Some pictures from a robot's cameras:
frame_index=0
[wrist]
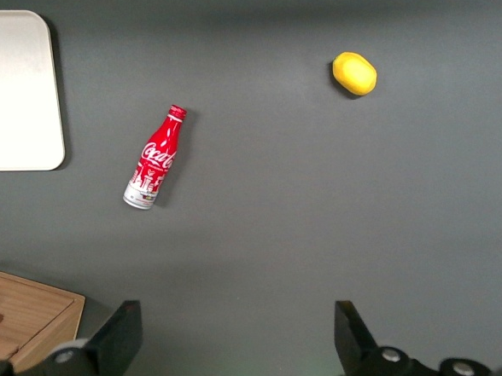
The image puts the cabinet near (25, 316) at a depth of 55.2 centimeters.
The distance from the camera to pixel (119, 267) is 63.7 centimeters.
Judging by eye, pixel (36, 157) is 60.6 centimeters from the camera.
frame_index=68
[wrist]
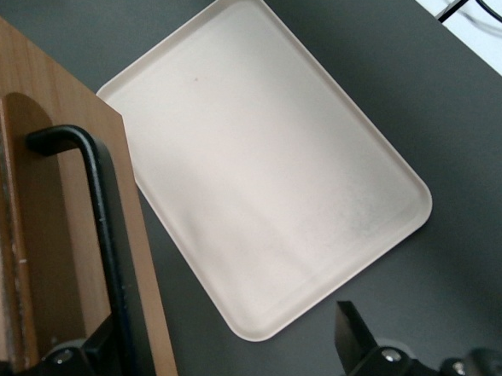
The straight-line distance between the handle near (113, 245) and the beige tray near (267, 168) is 28.9 centimeters.
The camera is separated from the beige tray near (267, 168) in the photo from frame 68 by 39.9 centimeters.
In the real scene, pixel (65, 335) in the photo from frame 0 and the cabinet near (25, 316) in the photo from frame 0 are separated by 8.3 centimeters, point to point.
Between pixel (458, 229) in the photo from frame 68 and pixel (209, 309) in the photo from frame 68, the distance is 29.3 centimeters.
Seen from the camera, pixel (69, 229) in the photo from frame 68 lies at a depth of 15.8 centimeters.
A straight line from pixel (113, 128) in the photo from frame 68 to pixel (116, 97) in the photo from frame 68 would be 23.2 centimeters long.
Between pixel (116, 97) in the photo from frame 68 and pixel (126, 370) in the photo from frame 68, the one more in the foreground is pixel (126, 370) in the photo from frame 68.
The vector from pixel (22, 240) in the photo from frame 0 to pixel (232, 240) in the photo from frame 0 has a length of 40.5 centimeters.
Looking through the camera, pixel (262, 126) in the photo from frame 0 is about 58.3 centimeters away.
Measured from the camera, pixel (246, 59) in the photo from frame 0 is 56.5 centimeters away.
